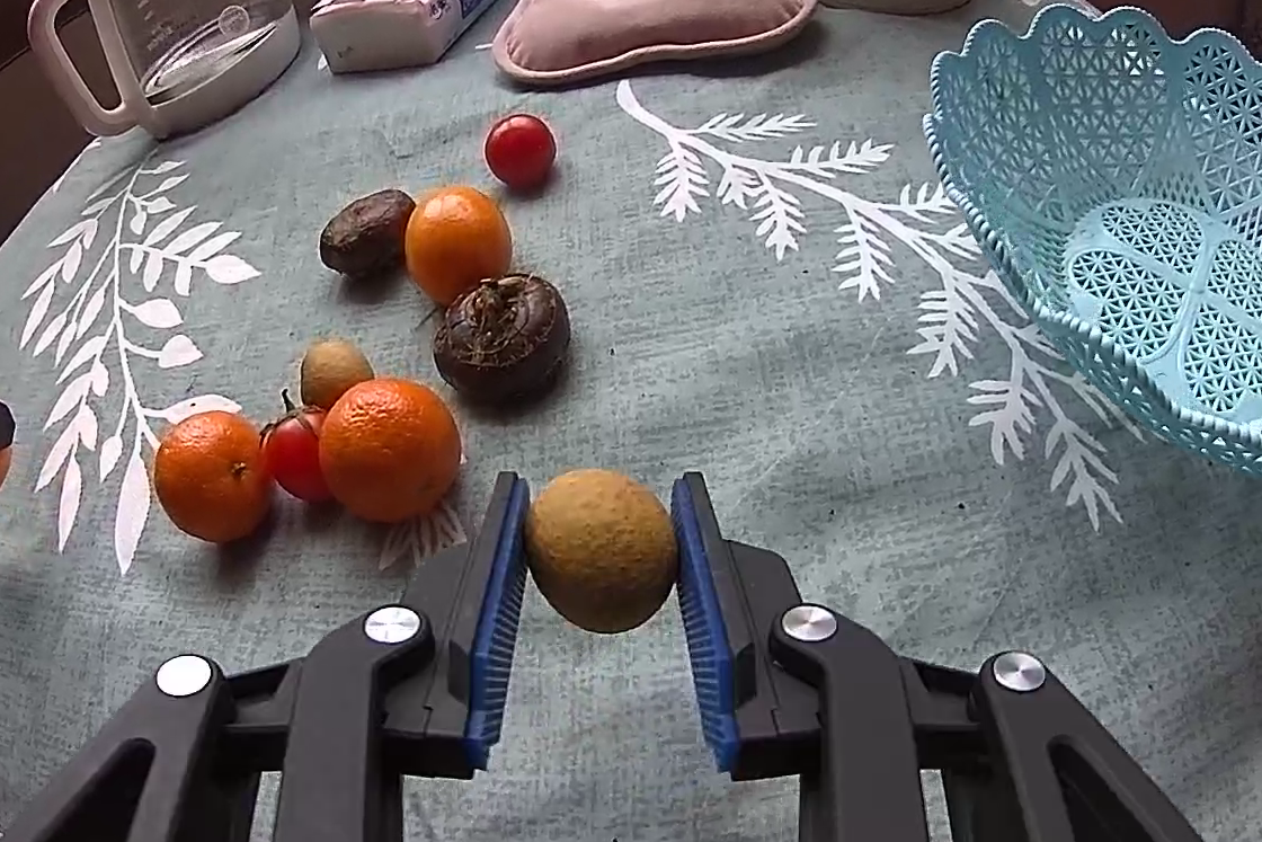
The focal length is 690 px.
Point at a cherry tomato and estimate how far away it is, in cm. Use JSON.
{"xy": [517, 150], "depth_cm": 27.4}
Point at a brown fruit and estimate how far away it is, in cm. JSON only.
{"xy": [598, 531], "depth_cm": 10.4}
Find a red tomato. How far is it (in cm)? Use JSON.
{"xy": [292, 445], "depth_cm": 18.4}
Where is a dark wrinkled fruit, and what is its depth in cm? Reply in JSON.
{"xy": [361, 241], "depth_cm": 25.0}
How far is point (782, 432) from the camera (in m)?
0.180
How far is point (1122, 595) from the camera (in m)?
0.122
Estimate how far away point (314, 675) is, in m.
0.064
